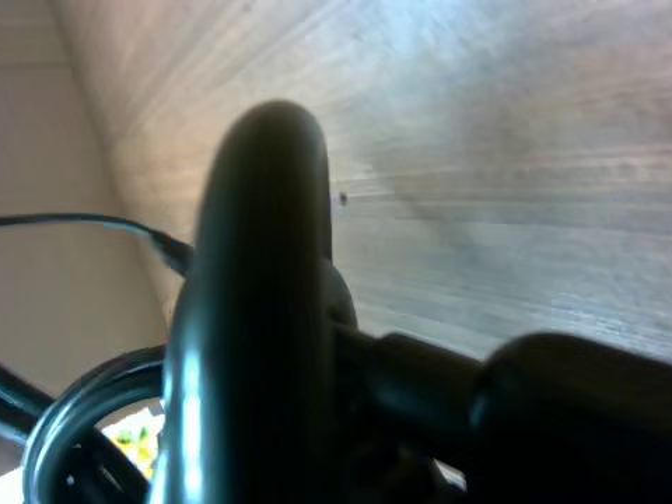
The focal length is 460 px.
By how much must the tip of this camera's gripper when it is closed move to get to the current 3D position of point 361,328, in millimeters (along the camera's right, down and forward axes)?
(18, 23, 249)

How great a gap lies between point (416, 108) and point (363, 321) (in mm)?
168

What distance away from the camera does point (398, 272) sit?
28.6 cm

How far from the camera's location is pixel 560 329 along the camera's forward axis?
8.12 inches

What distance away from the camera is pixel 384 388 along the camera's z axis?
0.207 feet

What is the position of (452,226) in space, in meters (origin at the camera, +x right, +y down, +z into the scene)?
(0.061, -0.014, 0.237)

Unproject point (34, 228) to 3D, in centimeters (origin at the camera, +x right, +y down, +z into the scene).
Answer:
(-53.2, -4.1, 80.7)

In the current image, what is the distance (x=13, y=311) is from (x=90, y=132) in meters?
0.35

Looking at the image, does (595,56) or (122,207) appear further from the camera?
(122,207)

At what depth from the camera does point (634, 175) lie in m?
0.16

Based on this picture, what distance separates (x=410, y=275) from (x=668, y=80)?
16.3 cm

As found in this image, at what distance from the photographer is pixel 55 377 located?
83.6 cm

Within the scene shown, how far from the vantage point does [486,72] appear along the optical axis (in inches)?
7.56

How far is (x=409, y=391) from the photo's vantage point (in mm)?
61

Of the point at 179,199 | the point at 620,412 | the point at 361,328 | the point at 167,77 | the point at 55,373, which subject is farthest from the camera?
the point at 55,373

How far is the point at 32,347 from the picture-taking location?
0.81m

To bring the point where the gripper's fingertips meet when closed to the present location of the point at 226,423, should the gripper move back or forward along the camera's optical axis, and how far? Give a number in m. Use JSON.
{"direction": "back", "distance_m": 0.048}

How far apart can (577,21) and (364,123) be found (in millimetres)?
127

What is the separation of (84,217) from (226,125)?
576 millimetres

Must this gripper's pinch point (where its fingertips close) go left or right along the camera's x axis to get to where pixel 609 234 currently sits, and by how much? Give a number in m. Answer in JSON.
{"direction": "right", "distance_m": 0.105}

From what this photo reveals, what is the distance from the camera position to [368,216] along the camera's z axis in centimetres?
29.0

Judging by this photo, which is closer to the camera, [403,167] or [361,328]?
[403,167]

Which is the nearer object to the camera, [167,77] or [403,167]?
[403,167]

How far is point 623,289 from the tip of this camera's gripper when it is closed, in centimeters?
14.1

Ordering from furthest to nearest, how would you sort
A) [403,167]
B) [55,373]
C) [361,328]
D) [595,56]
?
[55,373]
[361,328]
[403,167]
[595,56]

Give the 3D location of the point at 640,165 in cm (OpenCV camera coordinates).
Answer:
(10.8, -3.1, 15.8)

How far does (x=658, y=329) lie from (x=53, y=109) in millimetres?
938
